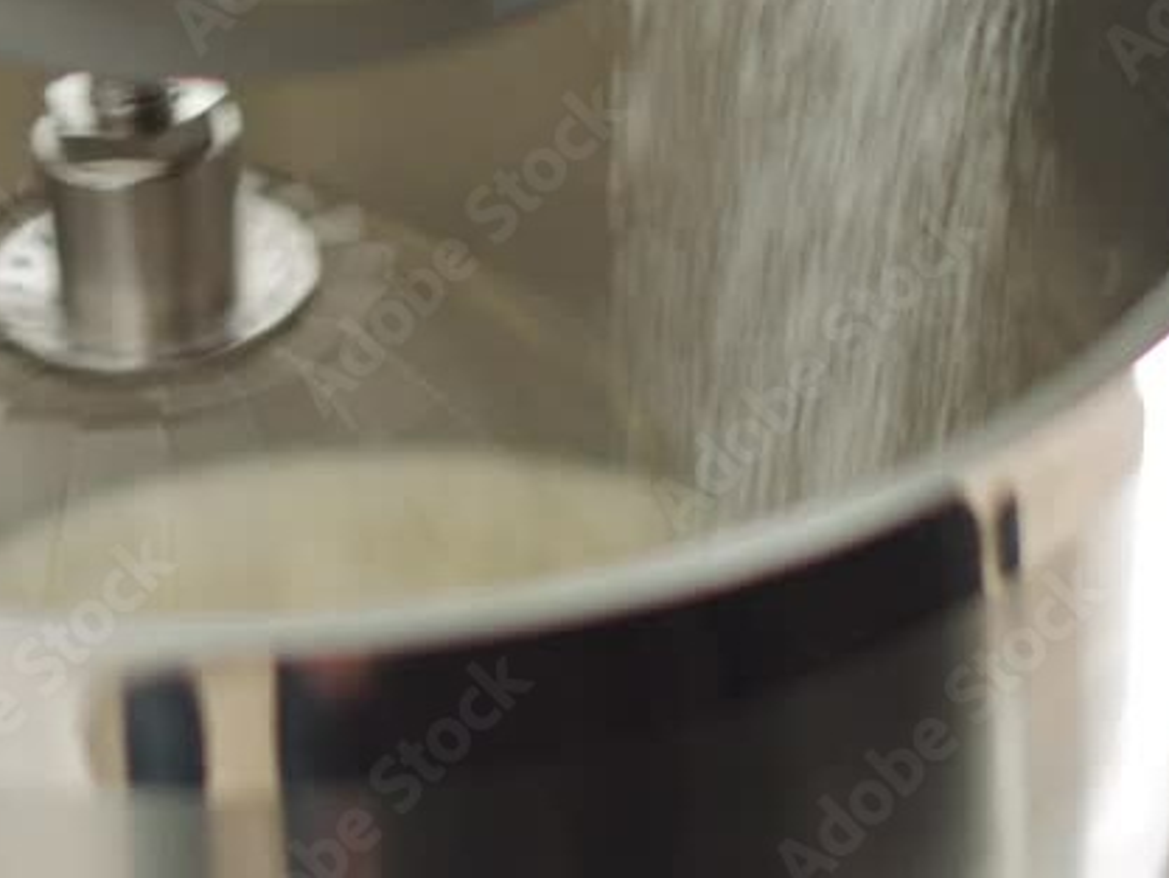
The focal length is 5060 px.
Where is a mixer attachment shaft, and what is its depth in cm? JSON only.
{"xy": [147, 234], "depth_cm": 65.4}
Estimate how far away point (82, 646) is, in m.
0.505
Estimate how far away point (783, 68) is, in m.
0.670
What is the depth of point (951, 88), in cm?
65.3
